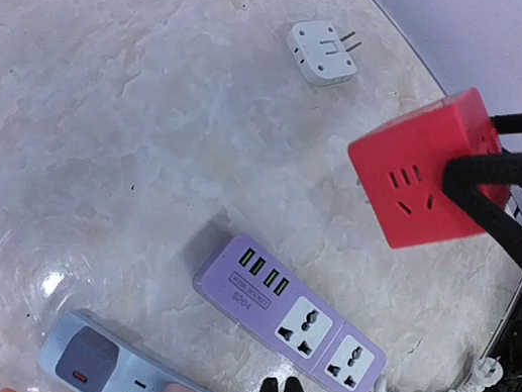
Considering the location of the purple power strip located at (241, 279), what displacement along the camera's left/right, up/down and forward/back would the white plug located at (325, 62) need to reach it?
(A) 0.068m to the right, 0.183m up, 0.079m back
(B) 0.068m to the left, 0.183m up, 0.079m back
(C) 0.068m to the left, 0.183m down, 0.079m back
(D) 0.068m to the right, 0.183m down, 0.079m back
C
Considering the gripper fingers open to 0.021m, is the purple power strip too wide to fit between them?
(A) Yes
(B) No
A
